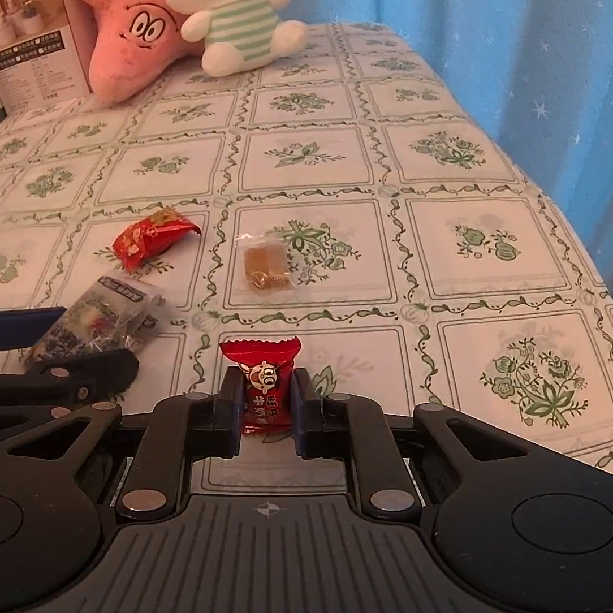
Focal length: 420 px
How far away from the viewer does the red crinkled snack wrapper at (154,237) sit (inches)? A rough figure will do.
9 in.
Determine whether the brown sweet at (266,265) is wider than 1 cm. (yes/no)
Yes.
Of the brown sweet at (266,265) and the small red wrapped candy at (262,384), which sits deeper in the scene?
The brown sweet.
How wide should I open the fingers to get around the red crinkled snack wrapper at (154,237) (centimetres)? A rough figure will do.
2 cm.
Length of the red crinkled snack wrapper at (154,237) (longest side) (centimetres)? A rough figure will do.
5 cm.
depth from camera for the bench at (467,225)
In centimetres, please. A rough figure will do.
22 cm.
